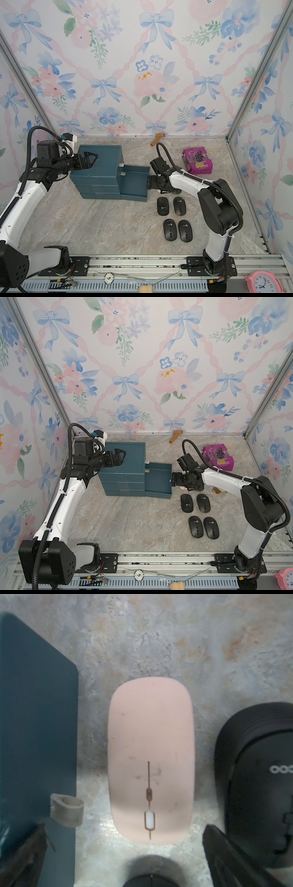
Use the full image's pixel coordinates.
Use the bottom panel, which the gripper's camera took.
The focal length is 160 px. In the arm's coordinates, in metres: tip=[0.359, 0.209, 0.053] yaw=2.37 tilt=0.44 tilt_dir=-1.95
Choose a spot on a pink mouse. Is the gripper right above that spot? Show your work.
Pink mouse: at (150, 759)
Spot straight below the gripper: (134, 819)
Gap right in the image ≈ 0.010 m
Gap up in the image ≈ 0.039 m
Image right, in the arm's axes = (cos(yaw), sin(yaw)) = (cos(2.37), sin(2.37)) = (-0.717, 0.697)
Image up, in the arm's axes = (-sin(yaw), cos(yaw)) = (-0.697, -0.717)
Move = gap right × image right + gap up × image up = 0.010 × (-0.717, 0.697) + 0.039 × (-0.697, -0.717) = (-0.034, -0.021) m
Goal = tip + move = (0.359, 0.209) + (-0.034, -0.021) = (0.325, 0.188) m
Distance to move = √((-0.034)² + (-0.021)²) = 0.040 m
Lined up (within 0.02 m)? 0.040 ≥ 0.02, so no
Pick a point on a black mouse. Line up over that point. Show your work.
Black mouse: at (280, 784)
Spot straight below the gripper: (134, 819)
Gap right in the image ≈ 0.080 m
Gap up in the image ≈ 0.030 m
Image right, in the arm's axes = (cos(yaw), sin(yaw)) = (cos(2.37), sin(2.37)) = (-0.717, 0.697)
Image up, in the arm's axes = (-sin(yaw), cos(yaw)) = (-0.697, -0.717)
Move = gap right × image right + gap up × image up = 0.080 × (-0.717, 0.697) + 0.030 × (-0.697, -0.717) = (-0.078, 0.034) m
Goal = tip + move = (0.359, 0.209) + (-0.078, 0.034) = (0.281, 0.243) m
Distance to move = √((-0.078)² + 0.034²) = 0.085 m
Lined up already (within 0.02 m)? 0.085 ≥ 0.02, so no
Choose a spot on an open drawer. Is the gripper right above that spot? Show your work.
Open drawer: at (36, 721)
Spot straight below the gripper: (134, 819)
Gap right in the image ≈ -0.049 m
Gap up in the image ≈ 0.060 m
Image right, in the arm's axes = (cos(yaw), sin(yaw)) = (cos(2.37), sin(2.37)) = (-0.717, 0.697)
Image up, in the arm's axes = (-sin(yaw), cos(yaw)) = (-0.697, -0.717)
Move = gap right × image right + gap up × image up = -0.049 × (-0.717, 0.697) + 0.060 × (-0.697, -0.717) = (-0.007, -0.077) m
Goal = tip + move = (0.359, 0.209) + (-0.007, -0.077) = (0.352, 0.132) m
Distance to move = √((-0.007)² + (-0.077)²) = 0.077 m
Lined up (within 0.02 m)? 0.077 ≥ 0.02, so no
